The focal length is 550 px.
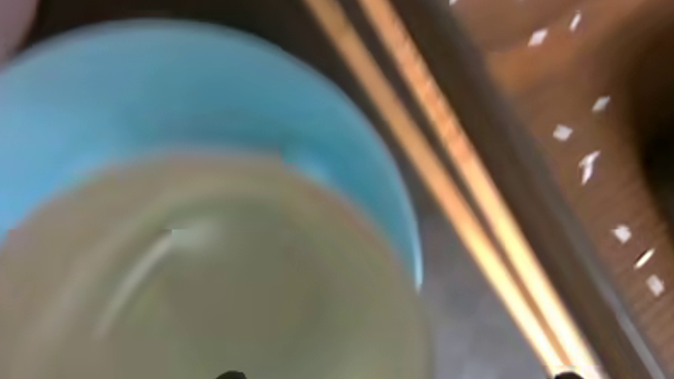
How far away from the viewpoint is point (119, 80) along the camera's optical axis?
140mm

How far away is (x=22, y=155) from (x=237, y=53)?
5.7 cm

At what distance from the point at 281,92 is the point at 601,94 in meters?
0.12

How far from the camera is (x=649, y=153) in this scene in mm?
187

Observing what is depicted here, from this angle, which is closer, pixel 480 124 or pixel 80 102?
pixel 80 102

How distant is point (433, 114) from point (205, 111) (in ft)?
0.24

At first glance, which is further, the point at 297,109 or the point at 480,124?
the point at 480,124

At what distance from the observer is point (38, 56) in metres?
0.13

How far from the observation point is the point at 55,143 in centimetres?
14.4

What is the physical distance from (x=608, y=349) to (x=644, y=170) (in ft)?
0.21

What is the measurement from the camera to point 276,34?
180mm

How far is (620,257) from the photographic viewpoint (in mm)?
185

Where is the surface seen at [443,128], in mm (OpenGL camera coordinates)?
(35, 20, -180)

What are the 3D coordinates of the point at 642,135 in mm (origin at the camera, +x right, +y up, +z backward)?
(109, 20, -188)

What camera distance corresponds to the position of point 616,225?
0.610 ft

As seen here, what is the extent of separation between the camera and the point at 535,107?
187 millimetres
